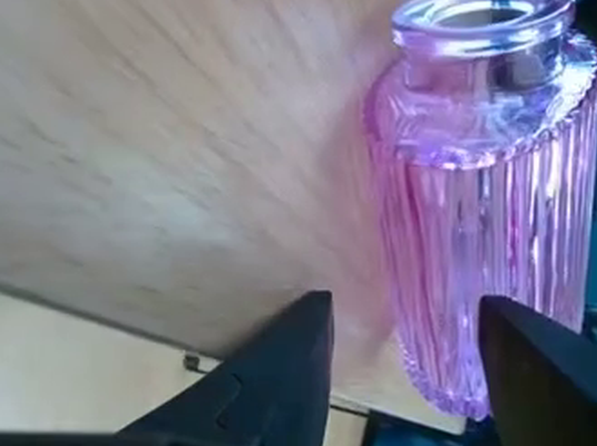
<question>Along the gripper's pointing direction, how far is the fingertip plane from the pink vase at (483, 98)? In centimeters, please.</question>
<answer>0.7 cm</answer>
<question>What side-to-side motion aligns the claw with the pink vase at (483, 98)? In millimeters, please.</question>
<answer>right by 13 mm</answer>
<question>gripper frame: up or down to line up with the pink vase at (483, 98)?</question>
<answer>up</answer>
